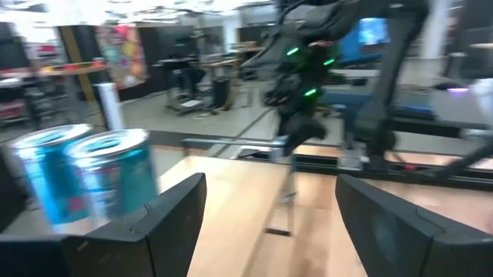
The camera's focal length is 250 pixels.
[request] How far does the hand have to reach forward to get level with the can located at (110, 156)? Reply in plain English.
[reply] Roughly 2.0 inches ahead of the tips.
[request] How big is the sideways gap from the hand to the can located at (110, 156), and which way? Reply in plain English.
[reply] From here, 3.9 inches left.
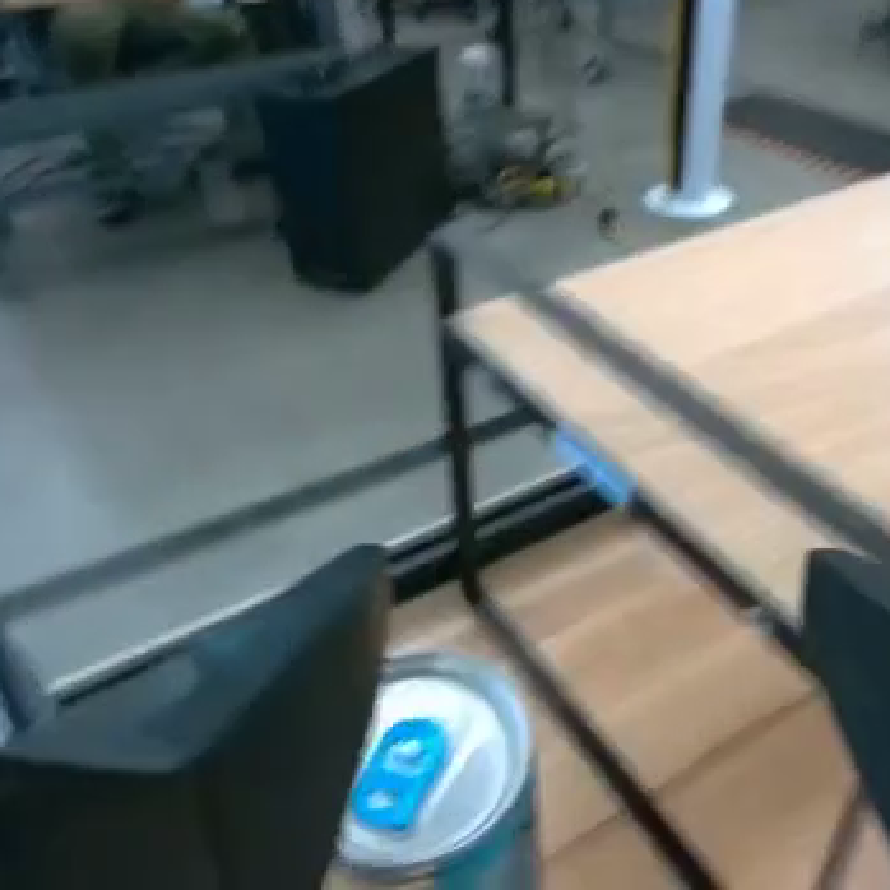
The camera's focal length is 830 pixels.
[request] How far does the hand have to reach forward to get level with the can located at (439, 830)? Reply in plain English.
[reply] Roughly 1.9 inches ahead of the tips.
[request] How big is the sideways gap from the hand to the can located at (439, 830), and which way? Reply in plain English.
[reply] From here, 1.1 inches left.
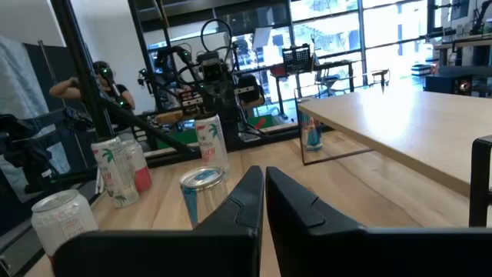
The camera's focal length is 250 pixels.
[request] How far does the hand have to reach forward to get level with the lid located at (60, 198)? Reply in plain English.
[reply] Roughly 7.3 inches ahead of the tips.
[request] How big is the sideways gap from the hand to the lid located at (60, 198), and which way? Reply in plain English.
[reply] From here, 10.1 inches left.
